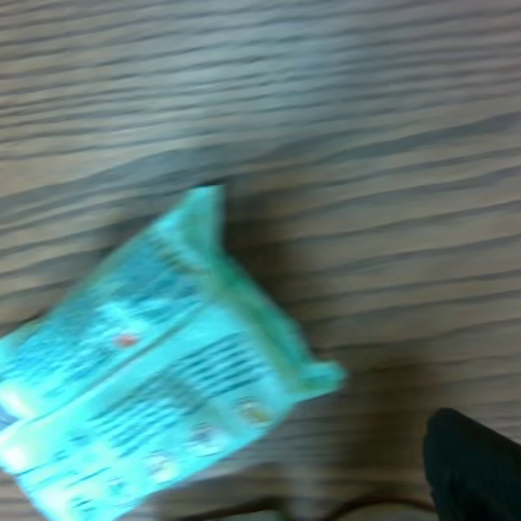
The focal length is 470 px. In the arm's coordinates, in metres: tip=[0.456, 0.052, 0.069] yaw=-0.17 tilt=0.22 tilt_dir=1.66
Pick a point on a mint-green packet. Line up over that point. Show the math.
Mint-green packet: at (148, 378)
Spot straight below the gripper: (209, 344)
Error right in the picture ≈ -0.019 m
Error up in the picture ≈ -0.012 m
Picture right, in the arm's axes = (cos(yaw), sin(yaw)) = (cos(-0.17), sin(-0.17)) = (0.986, -0.169)
Picture up, in the arm's axes = (-sin(yaw), cos(yaw)) = (0.169, 0.986)
Move = error right · picture right + error up · picture up = -0.019 · (0.986, -0.169) + (-0.012) · (0.169, 0.986) = (-0.021, -0.009) m
New position = tip + move = (0.456, 0.052) + (-0.021, -0.009) = (0.435, 0.043) m
Length of the move = √((-0.021)² + (-0.009)²) = 0.023 m
Already lined up (within 0.02 m)? 0.023 ≥ 0.02, so no
